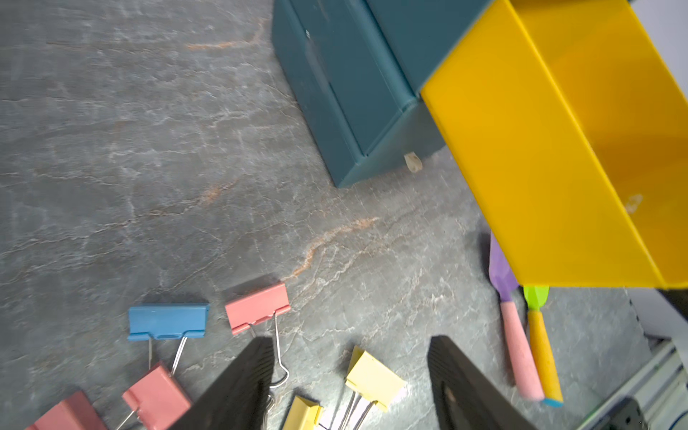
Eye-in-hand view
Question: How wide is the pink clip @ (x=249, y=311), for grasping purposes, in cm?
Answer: about 2.6 cm

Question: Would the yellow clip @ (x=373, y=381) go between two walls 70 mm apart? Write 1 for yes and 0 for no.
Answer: 1

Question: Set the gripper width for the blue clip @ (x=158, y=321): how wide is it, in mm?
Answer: about 29 mm

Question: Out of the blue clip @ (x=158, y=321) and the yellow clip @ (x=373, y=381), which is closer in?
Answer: the blue clip

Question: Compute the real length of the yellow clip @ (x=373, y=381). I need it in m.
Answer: about 0.056 m

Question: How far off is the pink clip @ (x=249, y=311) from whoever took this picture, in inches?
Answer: about 8.3 in

